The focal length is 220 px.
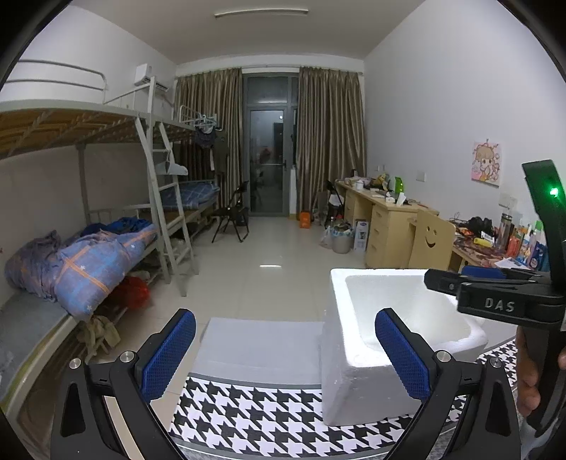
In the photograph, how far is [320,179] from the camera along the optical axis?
11.423 feet

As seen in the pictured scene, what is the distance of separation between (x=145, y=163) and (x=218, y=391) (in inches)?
130.11

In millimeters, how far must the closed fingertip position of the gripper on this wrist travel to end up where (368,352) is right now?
101

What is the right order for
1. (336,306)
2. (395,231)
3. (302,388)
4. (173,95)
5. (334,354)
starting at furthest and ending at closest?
(173,95), (395,231), (302,388), (336,306), (334,354)

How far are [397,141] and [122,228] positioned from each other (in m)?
3.065

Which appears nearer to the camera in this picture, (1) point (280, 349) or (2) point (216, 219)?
(1) point (280, 349)

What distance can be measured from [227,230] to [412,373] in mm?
3324

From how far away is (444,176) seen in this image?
4.902 ft

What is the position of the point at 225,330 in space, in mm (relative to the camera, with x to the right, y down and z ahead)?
(-116, 166, 397)

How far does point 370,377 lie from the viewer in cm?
15.5

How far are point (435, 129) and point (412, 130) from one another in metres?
0.436

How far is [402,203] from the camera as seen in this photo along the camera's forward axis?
1.696 meters

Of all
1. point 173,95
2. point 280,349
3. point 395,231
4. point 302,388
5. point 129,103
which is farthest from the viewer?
point 173,95

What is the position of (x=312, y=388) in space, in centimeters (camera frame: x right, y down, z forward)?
(4.3, 21.8, 28.2)

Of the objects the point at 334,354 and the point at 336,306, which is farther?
the point at 336,306

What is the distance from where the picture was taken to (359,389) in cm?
16.4

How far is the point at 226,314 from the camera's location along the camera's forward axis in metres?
1.527

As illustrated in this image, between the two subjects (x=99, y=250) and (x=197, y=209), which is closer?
(x=99, y=250)

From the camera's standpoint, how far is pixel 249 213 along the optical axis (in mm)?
3902

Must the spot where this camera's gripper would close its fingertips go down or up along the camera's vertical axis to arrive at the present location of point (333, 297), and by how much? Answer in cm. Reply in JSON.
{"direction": "down", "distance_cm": 2.9}

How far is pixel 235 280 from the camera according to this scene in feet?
6.469

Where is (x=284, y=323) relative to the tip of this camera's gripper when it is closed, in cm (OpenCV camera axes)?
(0.0, 12.2, 29.4)

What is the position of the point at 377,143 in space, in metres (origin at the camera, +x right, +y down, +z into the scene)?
(1.411, -1.568, 2.825)

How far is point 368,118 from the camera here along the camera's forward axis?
2994 mm

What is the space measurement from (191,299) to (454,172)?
2453 millimetres

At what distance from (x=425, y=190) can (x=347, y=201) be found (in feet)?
3.771

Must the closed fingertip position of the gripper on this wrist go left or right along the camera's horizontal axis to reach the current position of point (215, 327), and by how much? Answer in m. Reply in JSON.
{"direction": "left", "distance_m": 0.140}
